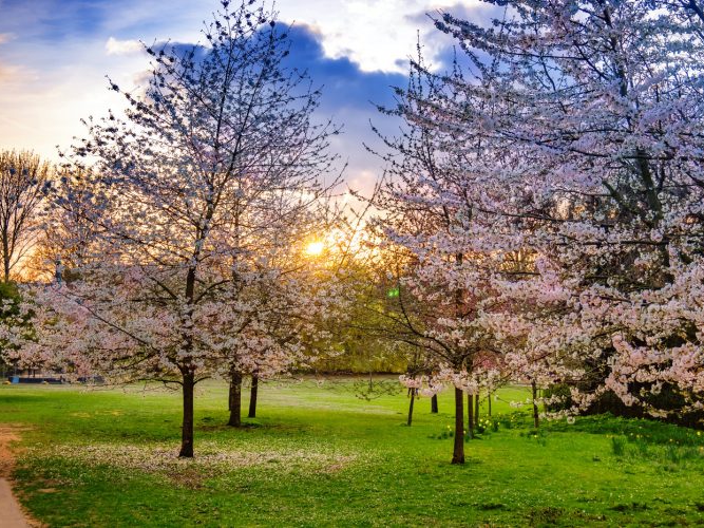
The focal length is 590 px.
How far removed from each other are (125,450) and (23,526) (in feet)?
25.6

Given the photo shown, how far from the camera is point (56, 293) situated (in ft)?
49.6

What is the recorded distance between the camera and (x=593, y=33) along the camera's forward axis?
6.91 meters

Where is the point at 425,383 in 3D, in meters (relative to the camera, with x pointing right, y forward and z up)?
(1.78, 14.28, -2.89)

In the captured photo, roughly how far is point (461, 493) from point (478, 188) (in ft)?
21.3

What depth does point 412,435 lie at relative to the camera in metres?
21.6

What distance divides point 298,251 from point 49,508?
990 centimetres

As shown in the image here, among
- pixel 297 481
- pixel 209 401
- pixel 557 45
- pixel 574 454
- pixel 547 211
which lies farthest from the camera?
pixel 209 401

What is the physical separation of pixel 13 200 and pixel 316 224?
30.6m

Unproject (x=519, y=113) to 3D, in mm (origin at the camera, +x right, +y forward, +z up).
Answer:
(2081, 7329, 1865)

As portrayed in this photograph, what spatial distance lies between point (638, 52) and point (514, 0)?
1717mm

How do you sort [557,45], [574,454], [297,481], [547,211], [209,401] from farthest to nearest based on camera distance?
[209,401] → [574,454] → [297,481] → [547,211] → [557,45]

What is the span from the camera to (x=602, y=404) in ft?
90.2

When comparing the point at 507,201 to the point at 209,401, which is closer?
the point at 507,201

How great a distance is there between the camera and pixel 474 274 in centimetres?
832

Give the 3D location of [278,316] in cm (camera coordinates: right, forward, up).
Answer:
(-212, 1702, -150)

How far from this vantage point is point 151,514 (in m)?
9.87

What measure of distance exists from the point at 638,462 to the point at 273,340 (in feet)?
33.0

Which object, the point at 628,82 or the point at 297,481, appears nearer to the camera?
the point at 628,82

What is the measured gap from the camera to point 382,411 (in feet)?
108

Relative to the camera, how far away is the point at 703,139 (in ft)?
21.9

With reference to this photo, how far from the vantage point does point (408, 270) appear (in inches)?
621

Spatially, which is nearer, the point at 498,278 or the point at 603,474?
the point at 498,278
